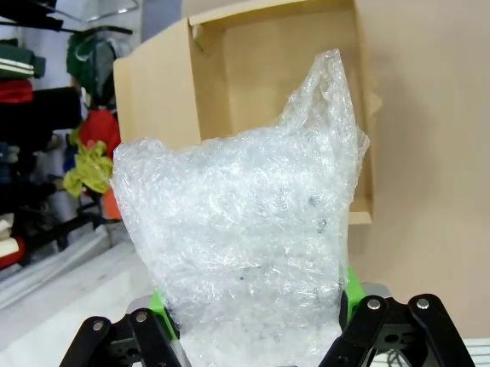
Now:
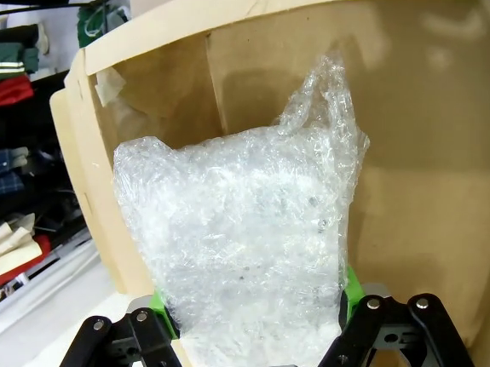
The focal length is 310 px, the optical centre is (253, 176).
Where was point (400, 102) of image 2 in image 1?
[307, 52]
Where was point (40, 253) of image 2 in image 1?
[17, 249]
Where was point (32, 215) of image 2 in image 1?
[12, 214]
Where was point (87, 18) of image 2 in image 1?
[77, 45]
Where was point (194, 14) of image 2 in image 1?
[241, 6]
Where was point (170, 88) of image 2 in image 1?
[212, 44]
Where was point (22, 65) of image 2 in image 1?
[32, 69]
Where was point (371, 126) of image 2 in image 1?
[295, 63]
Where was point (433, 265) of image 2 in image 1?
hidden
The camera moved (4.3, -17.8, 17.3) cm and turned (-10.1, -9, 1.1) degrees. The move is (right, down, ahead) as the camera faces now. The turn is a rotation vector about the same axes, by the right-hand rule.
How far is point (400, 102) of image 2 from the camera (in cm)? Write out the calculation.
In image 1: (307, 52)
Lens distortion: too large to triangulate
Depth ≈ 13.9 cm
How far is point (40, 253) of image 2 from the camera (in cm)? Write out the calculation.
In image 1: (17, 249)
Lens distortion: too large to triangulate
Depth ≈ 100.9 cm
